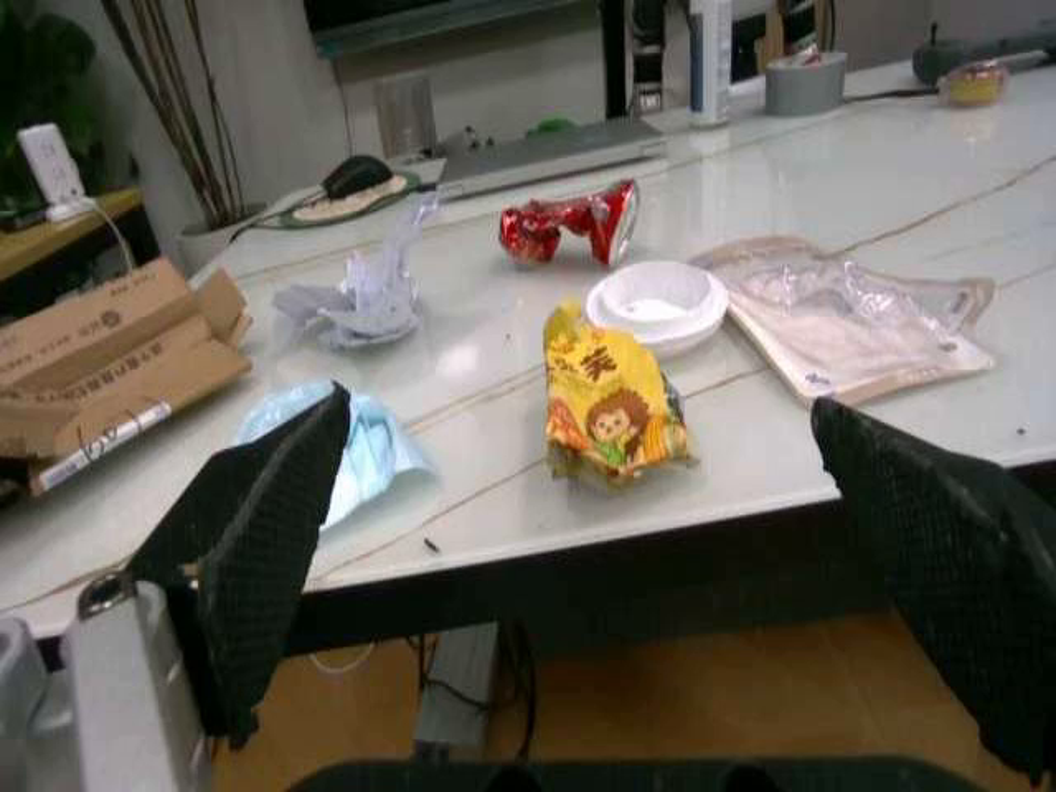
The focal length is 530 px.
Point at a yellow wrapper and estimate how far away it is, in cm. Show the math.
Pixel: (614, 411)
Edges: (546, 392), (674, 389)
Size in pixels = √((674 - 546)² + (392 - 389)²) = 128 px
Actual size ≈ 6.8 cm
Distance from the camera = focal length · actual size / size in pixels = 530 · 6.8 / 128 = 28.2 cm
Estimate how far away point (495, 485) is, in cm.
28.6
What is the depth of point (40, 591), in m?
0.282
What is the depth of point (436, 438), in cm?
32.6
